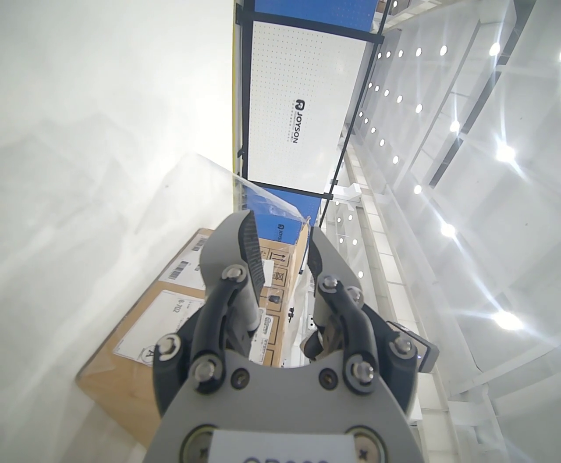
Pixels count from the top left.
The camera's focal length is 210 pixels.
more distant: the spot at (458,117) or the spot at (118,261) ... spot at (458,117)
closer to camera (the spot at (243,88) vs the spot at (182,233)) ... spot at (182,233)
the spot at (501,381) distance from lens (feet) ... 11
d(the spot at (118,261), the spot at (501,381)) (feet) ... 18
